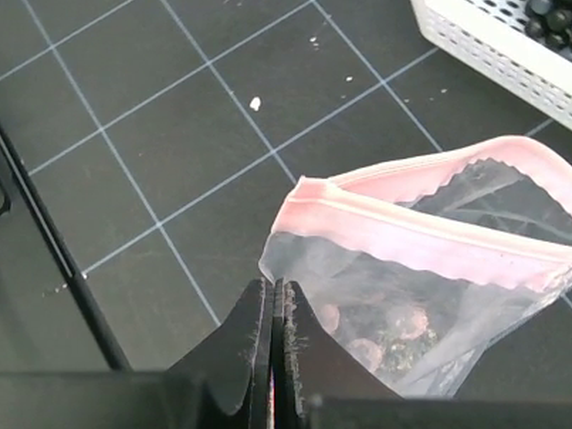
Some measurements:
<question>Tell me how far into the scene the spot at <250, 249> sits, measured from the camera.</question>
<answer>16.8 in</answer>
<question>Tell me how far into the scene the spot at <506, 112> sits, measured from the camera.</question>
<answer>17.3 in</answer>
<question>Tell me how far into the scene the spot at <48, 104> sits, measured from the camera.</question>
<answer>19.1 in</answer>
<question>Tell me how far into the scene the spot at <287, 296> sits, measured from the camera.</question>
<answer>4.9 in</answer>
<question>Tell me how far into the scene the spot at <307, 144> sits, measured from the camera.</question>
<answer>17.7 in</answer>
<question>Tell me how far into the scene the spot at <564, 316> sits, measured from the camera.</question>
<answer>15.2 in</answer>
